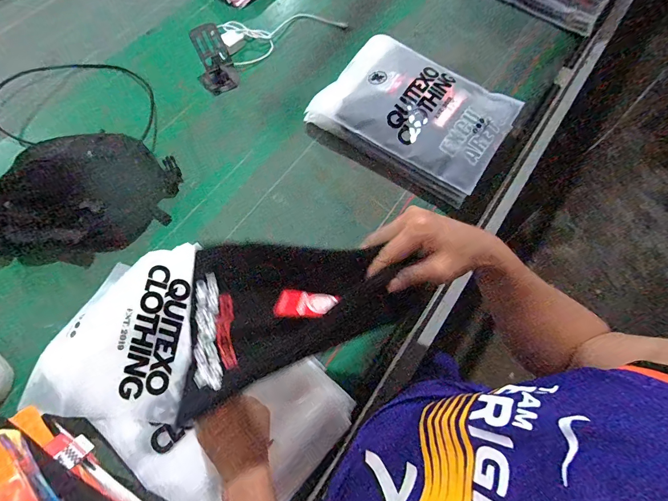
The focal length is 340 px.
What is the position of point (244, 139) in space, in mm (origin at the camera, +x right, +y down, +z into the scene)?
(-184, -230, 703)

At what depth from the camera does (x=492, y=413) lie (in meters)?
0.29

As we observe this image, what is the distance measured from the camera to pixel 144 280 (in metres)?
0.53

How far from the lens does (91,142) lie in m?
0.62

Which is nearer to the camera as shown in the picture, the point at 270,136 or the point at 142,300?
the point at 142,300

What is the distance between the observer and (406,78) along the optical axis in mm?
647

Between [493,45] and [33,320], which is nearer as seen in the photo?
[33,320]

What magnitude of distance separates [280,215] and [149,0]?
0.72 metres

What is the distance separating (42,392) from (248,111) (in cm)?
59.6

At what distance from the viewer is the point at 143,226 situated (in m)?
0.63

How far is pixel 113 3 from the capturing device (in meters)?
0.89

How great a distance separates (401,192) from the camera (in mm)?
662

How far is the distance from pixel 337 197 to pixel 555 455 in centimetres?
54.0

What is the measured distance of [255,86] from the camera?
0.74 m

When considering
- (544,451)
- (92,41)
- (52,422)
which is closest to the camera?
(544,451)

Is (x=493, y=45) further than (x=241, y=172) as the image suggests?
Yes

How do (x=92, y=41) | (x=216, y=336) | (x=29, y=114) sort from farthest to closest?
(x=92, y=41), (x=29, y=114), (x=216, y=336)

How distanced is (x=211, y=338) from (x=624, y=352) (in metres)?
0.40

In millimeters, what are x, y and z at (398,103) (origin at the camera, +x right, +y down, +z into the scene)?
(119, -270, 628)

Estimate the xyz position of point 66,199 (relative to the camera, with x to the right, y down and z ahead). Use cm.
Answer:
(-47.7, -9.1, 60.9)

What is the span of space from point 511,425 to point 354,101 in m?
0.57

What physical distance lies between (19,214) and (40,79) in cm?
33.3

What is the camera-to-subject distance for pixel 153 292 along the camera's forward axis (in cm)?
52.4
